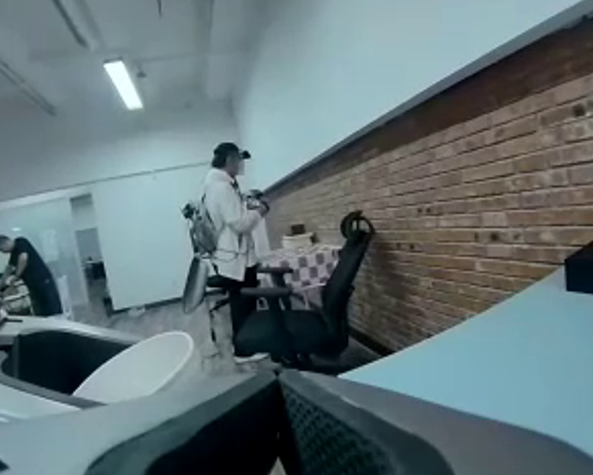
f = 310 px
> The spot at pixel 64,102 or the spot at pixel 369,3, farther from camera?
The spot at pixel 64,102
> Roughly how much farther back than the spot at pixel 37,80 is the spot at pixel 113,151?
~1.20 metres
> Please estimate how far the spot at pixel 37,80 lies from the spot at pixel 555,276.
~5.07 metres
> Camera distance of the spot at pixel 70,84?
~3.28 metres
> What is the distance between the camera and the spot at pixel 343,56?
~1.46 metres
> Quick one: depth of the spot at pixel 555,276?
~0.73 metres
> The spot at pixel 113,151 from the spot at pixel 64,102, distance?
~1.10 metres
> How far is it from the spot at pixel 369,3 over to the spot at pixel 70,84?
~4.13 metres
